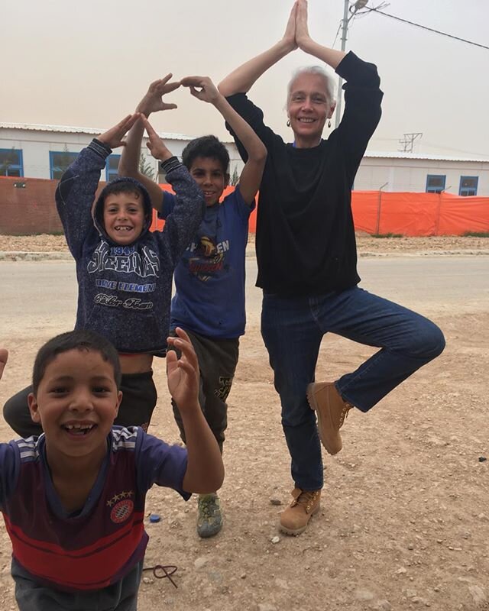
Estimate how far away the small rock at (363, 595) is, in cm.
243.7
